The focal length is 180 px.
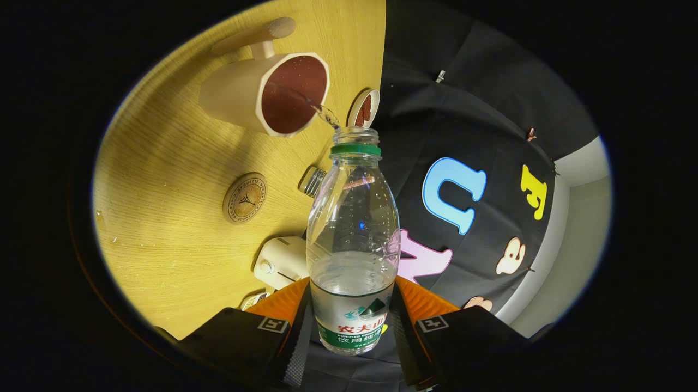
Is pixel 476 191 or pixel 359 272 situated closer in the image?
pixel 359 272

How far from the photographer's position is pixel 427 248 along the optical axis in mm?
655

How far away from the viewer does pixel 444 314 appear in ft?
0.223

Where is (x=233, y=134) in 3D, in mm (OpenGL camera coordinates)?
(-156, 102, -177)

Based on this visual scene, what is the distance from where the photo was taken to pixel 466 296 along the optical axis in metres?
0.624

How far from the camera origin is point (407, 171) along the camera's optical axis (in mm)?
700

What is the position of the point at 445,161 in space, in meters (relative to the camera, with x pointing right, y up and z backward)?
(0.405, 0.208, -0.695)

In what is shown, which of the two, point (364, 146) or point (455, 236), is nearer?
point (364, 146)

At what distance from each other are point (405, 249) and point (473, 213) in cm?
35.8

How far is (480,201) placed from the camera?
2.185 ft

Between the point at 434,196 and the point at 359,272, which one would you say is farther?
the point at 434,196

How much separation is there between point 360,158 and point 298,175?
1.033ft

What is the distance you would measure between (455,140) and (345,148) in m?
0.842

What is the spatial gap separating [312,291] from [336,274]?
0.034 m

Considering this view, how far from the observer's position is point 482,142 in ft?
2.283

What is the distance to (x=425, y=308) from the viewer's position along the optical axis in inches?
3.27

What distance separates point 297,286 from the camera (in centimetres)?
11.8

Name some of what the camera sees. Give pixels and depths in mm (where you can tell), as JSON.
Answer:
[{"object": "thin stream", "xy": [326, 112]}, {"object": "little jar", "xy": [311, 181], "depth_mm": 411}, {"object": "white gadget", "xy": [281, 261], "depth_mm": 332}, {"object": "wooden table", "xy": [164, 163]}, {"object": "small dish", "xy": [363, 108]}, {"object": "bottle", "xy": [353, 234], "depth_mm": 95}]
